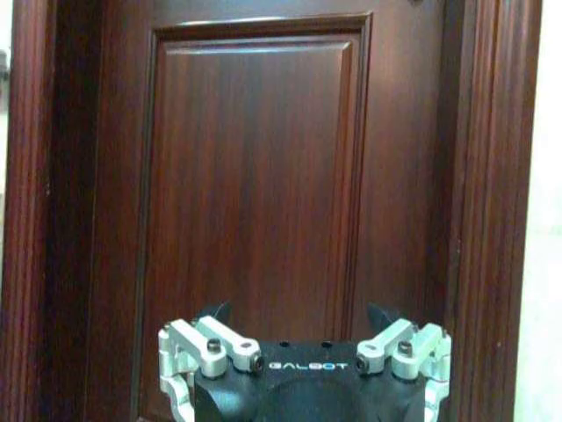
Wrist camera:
Input: Estimate the camera's range to the dark door @ (254, 175).
A: 12.3 centimetres B: 26.0 centimetres C: 116.1 centimetres D: 54.9 centimetres
Output: D
Input: Estimate the camera's range to the spot at pixel (76, 49).
A: 56.5 centimetres B: 24.2 centimetres C: 37.0 centimetres D: 86.3 centimetres
Output: A
Input: Estimate the camera's range to the spot at pixel (30, 147).
A: 34.0 centimetres B: 51.8 centimetres C: 22.3 centimetres D: 14.6 centimetres
Output: B
Input: Estimate the camera's range to the spot at pixel (481, 53).
A: 65.8 centimetres B: 19.7 centimetres C: 36.0 centimetres
Output: C
